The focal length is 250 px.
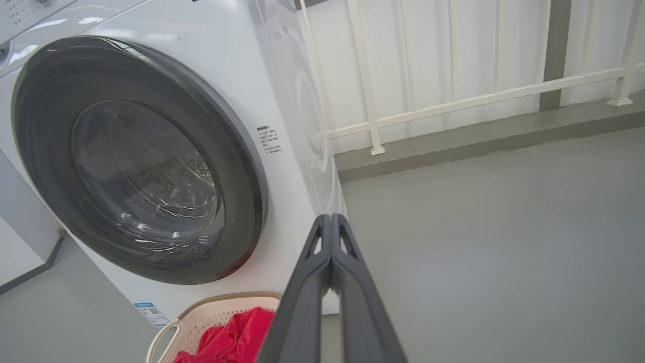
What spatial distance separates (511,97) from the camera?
43.65 inches

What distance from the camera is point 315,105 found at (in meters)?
0.656

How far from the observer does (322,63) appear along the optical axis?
1138 millimetres

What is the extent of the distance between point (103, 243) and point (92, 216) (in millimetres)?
60

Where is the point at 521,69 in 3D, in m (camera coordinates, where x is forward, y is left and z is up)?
(1.095, -0.925, 0.505)

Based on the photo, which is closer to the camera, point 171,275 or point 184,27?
point 184,27

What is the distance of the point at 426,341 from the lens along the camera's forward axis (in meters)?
0.498

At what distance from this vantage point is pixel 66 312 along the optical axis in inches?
36.04

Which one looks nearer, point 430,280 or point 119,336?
point 430,280

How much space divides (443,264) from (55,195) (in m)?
0.903

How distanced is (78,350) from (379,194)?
3.872ft

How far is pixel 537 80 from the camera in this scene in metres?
1.095

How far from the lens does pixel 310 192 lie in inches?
17.92

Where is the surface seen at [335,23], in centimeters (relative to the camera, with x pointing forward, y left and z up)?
(106.3, -6.7, 67.8)

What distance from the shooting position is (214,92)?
0.375m

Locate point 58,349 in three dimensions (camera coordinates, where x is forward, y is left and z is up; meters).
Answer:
(0.751, 0.865, -0.561)

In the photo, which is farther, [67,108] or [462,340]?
[462,340]

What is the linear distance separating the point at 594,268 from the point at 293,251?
66.5 centimetres

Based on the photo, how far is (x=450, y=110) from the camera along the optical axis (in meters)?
1.140

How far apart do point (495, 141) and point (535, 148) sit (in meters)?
0.161

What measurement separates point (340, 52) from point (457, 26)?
51.4cm

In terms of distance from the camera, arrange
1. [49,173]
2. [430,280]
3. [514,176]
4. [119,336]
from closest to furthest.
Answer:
[49,173]
[430,280]
[119,336]
[514,176]

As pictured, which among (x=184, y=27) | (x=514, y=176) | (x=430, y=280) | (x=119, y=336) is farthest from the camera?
(x=514, y=176)
